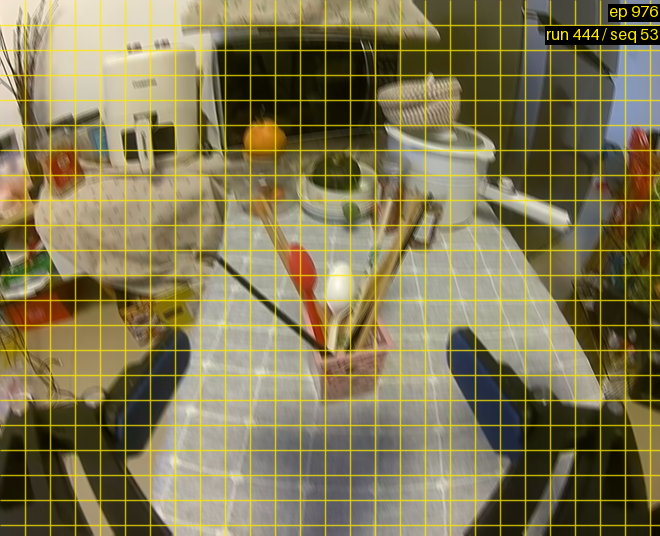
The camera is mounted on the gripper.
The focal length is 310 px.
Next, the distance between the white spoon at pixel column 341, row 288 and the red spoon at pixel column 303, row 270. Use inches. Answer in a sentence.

The white spoon at pixel column 341, row 288 and the red spoon at pixel column 303, row 270 sit about 2.1 inches from each other.

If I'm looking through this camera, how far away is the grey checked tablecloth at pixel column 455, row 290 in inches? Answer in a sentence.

The grey checked tablecloth at pixel column 455, row 290 sits 18.8 inches from the camera.

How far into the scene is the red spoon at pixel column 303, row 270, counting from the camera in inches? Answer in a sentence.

The camera sees the red spoon at pixel column 303, row 270 at a depth of 10.8 inches.

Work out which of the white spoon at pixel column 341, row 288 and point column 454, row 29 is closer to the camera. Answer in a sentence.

Between point column 454, row 29 and the white spoon at pixel column 341, row 288, the nearer to the camera turns out to be the white spoon at pixel column 341, row 288.

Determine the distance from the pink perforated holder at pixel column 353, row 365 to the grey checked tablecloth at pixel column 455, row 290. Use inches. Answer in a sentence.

The pink perforated holder at pixel column 353, row 365 and the grey checked tablecloth at pixel column 455, row 290 sit about 10.6 inches from each other.

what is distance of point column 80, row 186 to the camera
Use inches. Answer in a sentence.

The z-distance from the camera to point column 80, row 186 is 20.9 inches.

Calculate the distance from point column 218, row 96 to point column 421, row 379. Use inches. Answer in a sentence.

The distance separating point column 218, row 96 and point column 421, row 379 is roughly 24.1 inches.

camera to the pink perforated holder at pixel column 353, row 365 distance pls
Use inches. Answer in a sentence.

The pink perforated holder at pixel column 353, row 365 has a depth from the camera of 11.4 inches.

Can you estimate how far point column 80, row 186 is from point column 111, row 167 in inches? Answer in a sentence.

The actual distance between point column 111, row 167 and point column 80, row 186 is close to 3.9 inches.

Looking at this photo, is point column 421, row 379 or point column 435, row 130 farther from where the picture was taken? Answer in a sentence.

Of point column 421, row 379 and point column 435, row 130, the one sitting further away is point column 435, row 130.

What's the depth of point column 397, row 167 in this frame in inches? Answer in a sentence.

In camera coordinates, point column 397, row 167 has a depth of 19.9 inches.

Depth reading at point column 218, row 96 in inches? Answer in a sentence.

The range from the camera to point column 218, row 96 is 20.3 inches.

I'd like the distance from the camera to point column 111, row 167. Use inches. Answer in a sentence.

The range from the camera to point column 111, row 167 is 21.7 inches.

